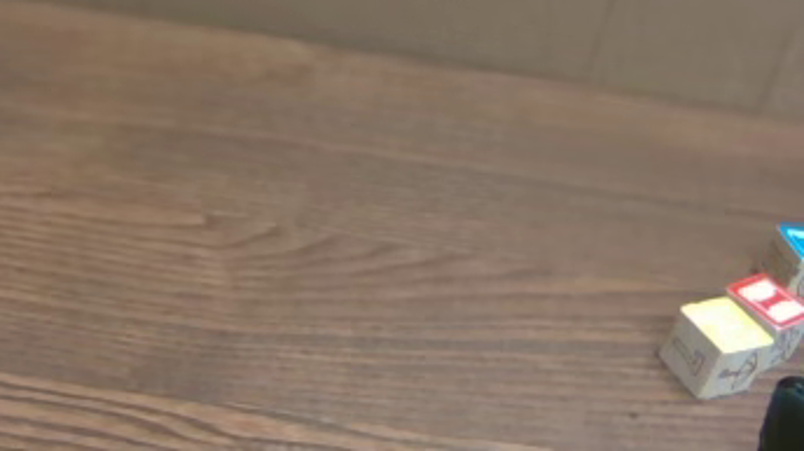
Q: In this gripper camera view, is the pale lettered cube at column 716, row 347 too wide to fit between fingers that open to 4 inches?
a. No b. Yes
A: a
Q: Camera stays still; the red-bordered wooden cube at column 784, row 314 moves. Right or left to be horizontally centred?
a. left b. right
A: a
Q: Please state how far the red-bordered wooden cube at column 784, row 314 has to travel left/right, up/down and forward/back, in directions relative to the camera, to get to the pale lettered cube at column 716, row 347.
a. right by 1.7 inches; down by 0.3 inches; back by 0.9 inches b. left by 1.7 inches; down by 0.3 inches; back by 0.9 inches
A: b
